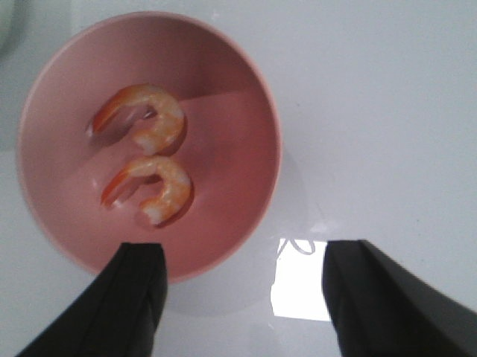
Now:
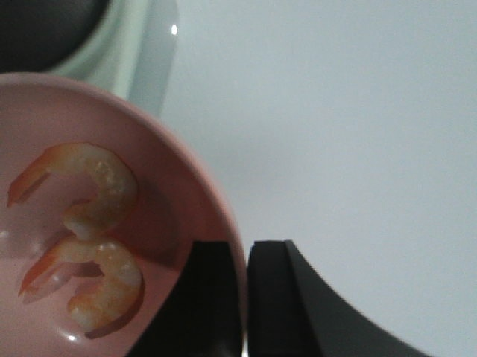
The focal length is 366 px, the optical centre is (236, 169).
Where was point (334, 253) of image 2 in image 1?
[307, 23]
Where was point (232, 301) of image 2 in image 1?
on the gripper
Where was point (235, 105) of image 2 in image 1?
out of view
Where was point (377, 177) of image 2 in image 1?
out of view
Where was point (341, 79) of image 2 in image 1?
out of view
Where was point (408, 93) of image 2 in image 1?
out of view
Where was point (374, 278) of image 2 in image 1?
[363, 39]
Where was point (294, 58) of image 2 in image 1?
out of view
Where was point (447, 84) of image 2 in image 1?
out of view
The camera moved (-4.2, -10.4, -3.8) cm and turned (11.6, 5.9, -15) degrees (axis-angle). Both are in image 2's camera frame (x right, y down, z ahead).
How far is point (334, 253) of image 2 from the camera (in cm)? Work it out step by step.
Match in image 1: (307, 23)
Lens distortion: small
With the camera's turn undone = (307, 23) rotated by (-11.6, -5.9, 15) degrees = (290, 121)
Disparity in y = 121 - 253 = -132 px
Pixels from centre = 121 - 169 = -48 px
Depth = (focal length * move down - pixels from centre * move ahead) / disparity = (366 * (-10.4) - (-48) * (-3.8)) / (-132) = (-3806.4 - 182.4) / (-132) = -3988.8 / (-132) = 30.2 cm
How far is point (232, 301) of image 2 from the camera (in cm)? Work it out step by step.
Match in image 1: it moves with the camera, so can't triangulate
Depth ~ 9.1 cm
